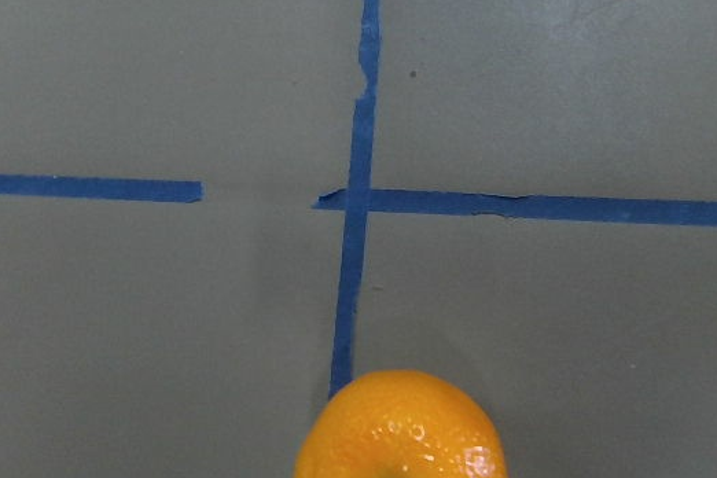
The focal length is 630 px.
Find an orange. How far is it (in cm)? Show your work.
Position in the image: (403, 458)
Edges: (300, 451), (502, 451)
Apparent size = 502 - 300 = 202 px
Actual size ~ 7.1 cm
Depth = focal length * actual size / apparent size = 630 * 7.1 / 202 = 22.1 cm
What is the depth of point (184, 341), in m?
0.28
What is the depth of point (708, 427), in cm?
24.3
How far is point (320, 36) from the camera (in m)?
0.29
